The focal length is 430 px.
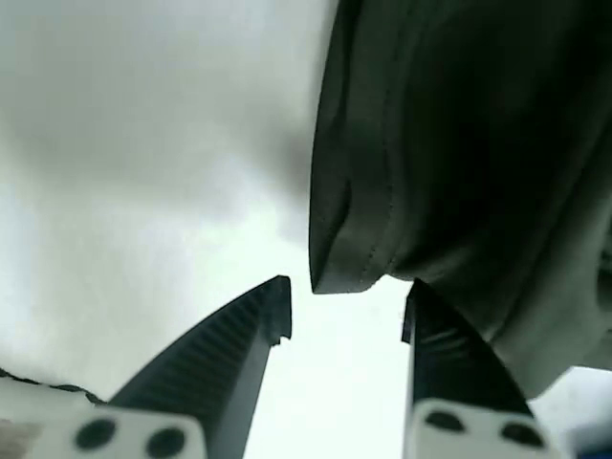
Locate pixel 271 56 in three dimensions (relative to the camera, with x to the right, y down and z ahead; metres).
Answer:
(-0.013, -0.048, 0.120)

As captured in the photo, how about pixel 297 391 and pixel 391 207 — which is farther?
pixel 297 391

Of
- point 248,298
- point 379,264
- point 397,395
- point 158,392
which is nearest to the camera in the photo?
point 158,392

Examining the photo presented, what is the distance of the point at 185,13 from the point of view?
0.381ft

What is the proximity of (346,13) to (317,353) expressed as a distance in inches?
4.67

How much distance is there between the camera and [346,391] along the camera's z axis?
0.18 metres

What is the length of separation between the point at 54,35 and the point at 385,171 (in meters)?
0.10

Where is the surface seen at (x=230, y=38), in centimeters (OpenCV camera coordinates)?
(-2.3, -5.2, 11.9)

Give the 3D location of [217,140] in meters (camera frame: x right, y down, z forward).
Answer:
(-0.030, -0.027, 0.132)

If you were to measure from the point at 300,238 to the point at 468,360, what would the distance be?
6.9 cm

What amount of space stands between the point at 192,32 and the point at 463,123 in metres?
0.08

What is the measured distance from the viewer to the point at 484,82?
0.398ft

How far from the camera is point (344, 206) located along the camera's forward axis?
5.38 inches

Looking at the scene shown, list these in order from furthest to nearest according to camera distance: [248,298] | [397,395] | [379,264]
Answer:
[397,395] > [379,264] > [248,298]

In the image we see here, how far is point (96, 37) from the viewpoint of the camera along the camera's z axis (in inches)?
4.73

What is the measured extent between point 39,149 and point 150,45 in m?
0.05

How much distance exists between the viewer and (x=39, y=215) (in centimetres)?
14.7

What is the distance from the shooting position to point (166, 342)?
0.17 metres

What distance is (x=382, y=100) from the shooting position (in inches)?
4.81

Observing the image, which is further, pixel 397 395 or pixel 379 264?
pixel 397 395

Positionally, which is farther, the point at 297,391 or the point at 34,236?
the point at 297,391

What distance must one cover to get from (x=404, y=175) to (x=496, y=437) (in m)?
0.08

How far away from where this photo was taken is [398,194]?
13.4cm
